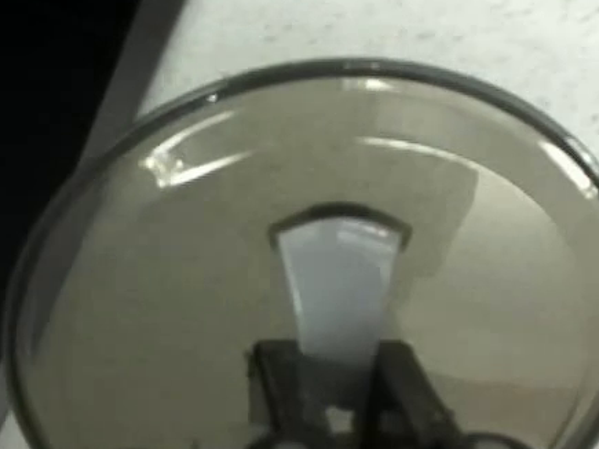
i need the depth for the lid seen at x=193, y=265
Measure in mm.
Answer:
168 millimetres.
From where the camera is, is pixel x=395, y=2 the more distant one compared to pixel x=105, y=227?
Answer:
Yep.
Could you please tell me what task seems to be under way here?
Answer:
The gripper seems to be grasping, or about to grasp, the handle of a clear lid.
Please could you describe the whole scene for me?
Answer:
A large round, transparent object that looks like a glass lid fills most of the view, with bright reflections on its surface and a pale grey handle in the middle. Dark gripper fingers reach in from the bottom edge towards the handle. Behind it is a light, speckled surface, and the upper left corner is very dark.
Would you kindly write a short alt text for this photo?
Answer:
Close-up from above of a dark gripper at the pale handle of a round, see-through lid on a light speckled surface.
